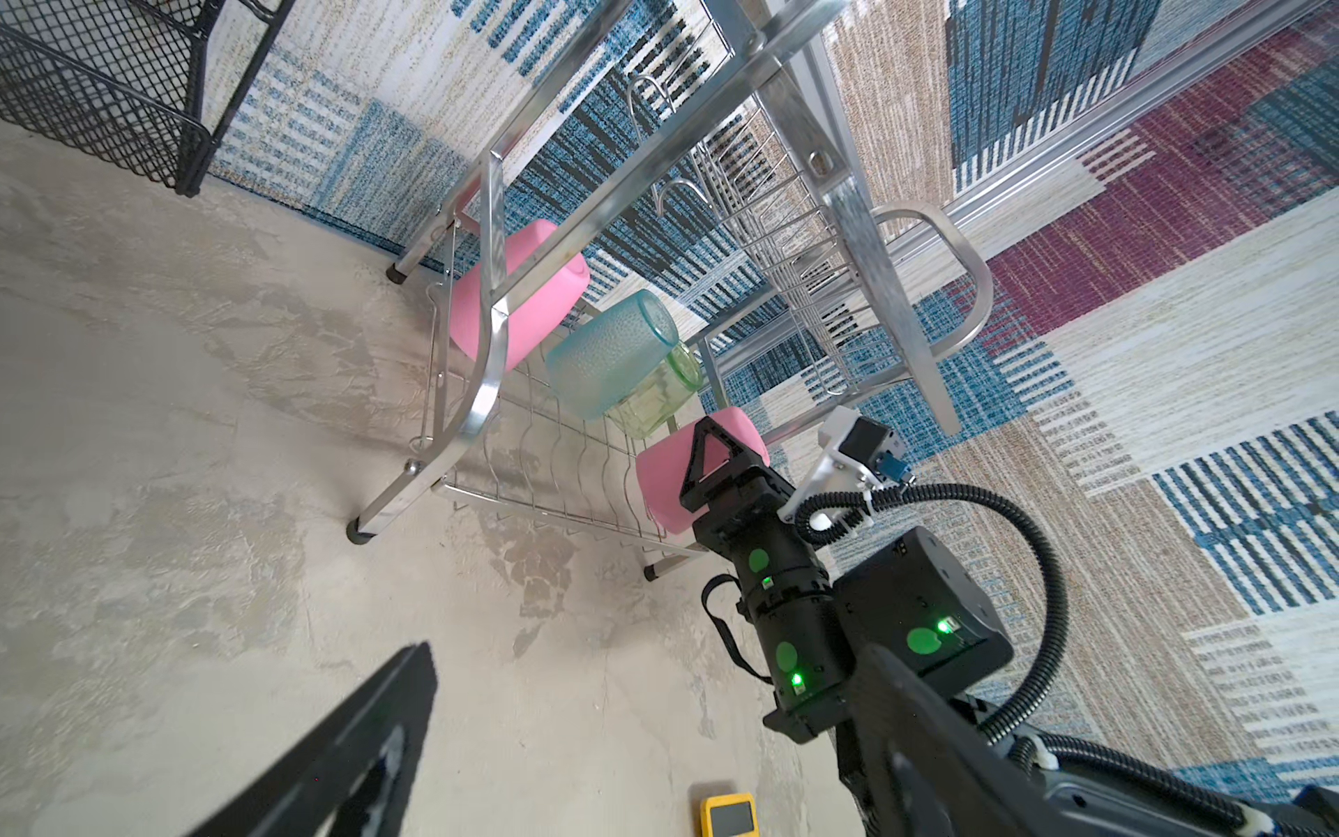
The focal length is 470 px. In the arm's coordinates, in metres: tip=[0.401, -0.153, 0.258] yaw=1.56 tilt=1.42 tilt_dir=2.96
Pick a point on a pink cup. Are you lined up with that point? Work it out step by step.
Pink cup: at (541, 312)
Where the gripper would land if lowered straight down: below the picture
Error right in the picture ~ 0.010 m
Error up in the picture ~ 0.282 m
Picture right, in the arm's axes = (cos(yaw), sin(yaw)) = (cos(1.56), sin(1.56)) = (0.011, 1.000)
Picture up, in the arm's axes = (-sin(yaw), cos(yaw)) = (-1.000, 0.011)
Move = error right * picture right + error up * picture up = 0.010 * (0.011, 1.000) + 0.282 * (-1.000, 0.011) = (-0.282, 0.013) m
New position = tip + move = (0.401, -0.153) + (-0.282, 0.013) = (0.119, -0.140) m
Distance to move = sqrt((-0.282)**2 + 0.013**2) = 0.282 m
Lined up (within 0.02 m)? 0.282 >= 0.02, so no
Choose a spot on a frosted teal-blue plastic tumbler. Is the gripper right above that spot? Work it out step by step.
Frosted teal-blue plastic tumbler: at (611, 353)
Where the gripper would land if lowered straight down: below the picture
Error right in the picture ~ 0.084 m
Error up in the picture ~ 0.311 m
Picture right, in the arm's axes = (cos(yaw), sin(yaw)) = (cos(1.56), sin(1.56)) = (0.011, 1.000)
Picture up, in the arm's axes = (-sin(yaw), cos(yaw)) = (-1.000, 0.011)
Move = error right * picture right + error up * picture up = 0.084 * (0.011, 1.000) + 0.311 * (-1.000, 0.011) = (-0.310, 0.087) m
New position = tip + move = (0.401, -0.153) + (-0.310, 0.087) = (0.091, -0.066) m
Distance to move = sqrt((-0.310)**2 + 0.087**2) = 0.322 m
Lined up (within 0.02 m)? 0.322 >= 0.02, so no
